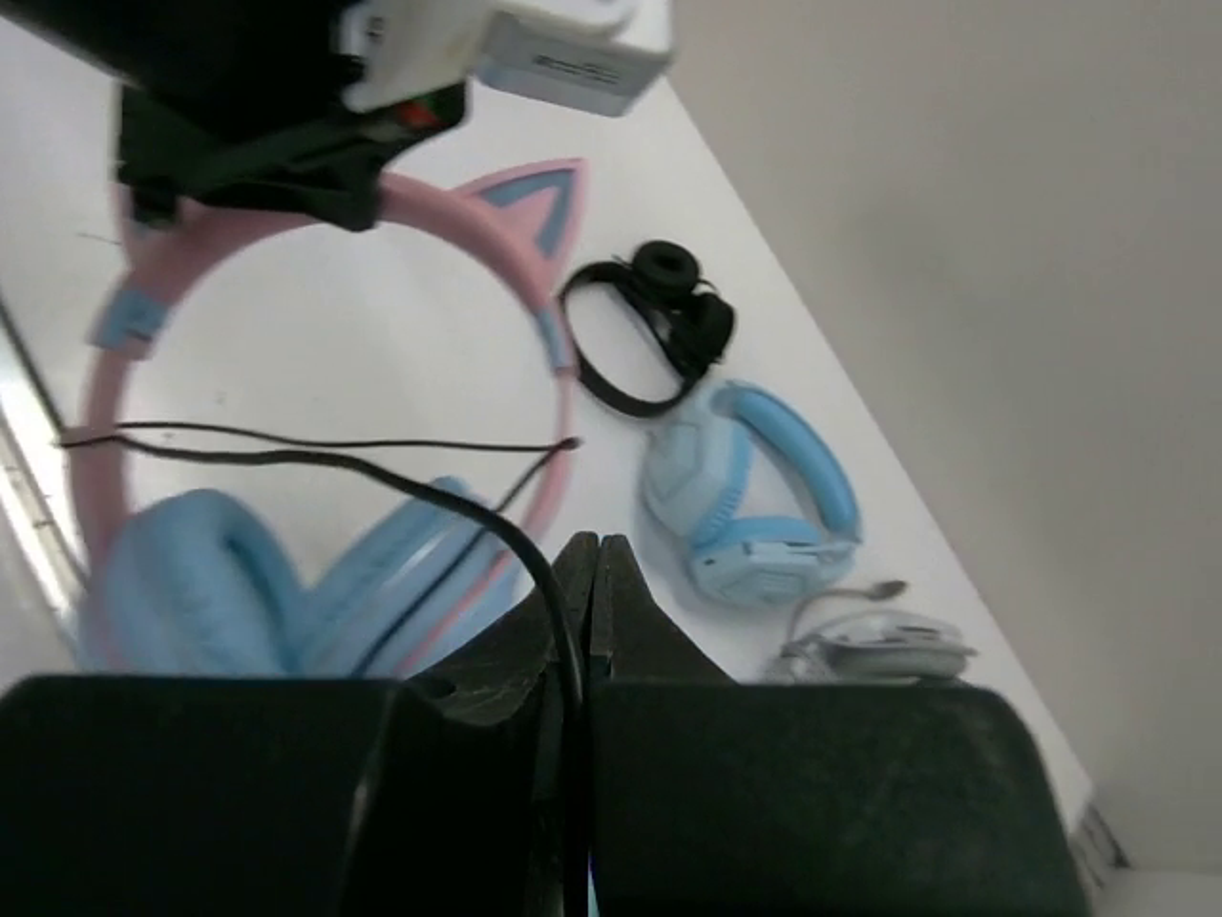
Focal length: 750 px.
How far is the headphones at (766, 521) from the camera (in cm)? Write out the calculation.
Actual size ~ 18.8 cm
Edge pixels: (690, 399), (813, 597)
Apparent size = sqrt((813 - 690)**2 + (597 - 399)**2) = 233 px
Distance = focal length * actual size / apparent size = 750 * 18.8 / 233 = 60.5 cm
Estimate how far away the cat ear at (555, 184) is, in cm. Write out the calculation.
Actual size ~ 3.7 cm
Edge pixels: (512, 230), (579, 160)
Apparent size = sqrt((579 - 512)**2 + (230 - 160)**2) = 97 px
Distance = focal length * actual size / apparent size = 750 * 3.7 / 97 = 28.6 cm
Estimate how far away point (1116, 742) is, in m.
0.78
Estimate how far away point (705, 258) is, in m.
0.79
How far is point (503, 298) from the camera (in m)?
0.63
